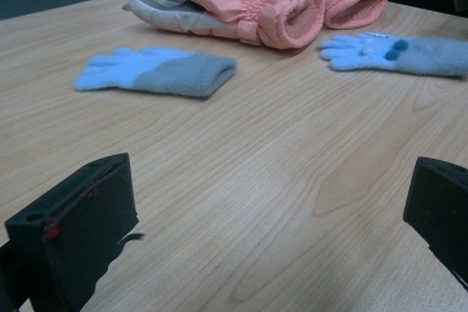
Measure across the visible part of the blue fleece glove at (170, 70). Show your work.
Real span: about 13.5 cm
Opposite edges: (86, 66), (232, 74)
Span in pixels = sqrt((232 - 86)^2 + (74 - 66)^2) = 146 px
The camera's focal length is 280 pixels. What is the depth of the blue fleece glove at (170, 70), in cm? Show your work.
Depth = focal length * real span / span in pixels = 280 * 13.5 / 146 = 25.9 cm
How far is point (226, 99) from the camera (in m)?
0.222
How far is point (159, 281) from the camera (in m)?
0.119
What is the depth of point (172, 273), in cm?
12.2
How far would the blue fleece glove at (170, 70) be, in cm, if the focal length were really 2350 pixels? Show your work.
Depth = focal length * real span / span in pixels = 2350 * 13.5 / 146 = 217.3 cm
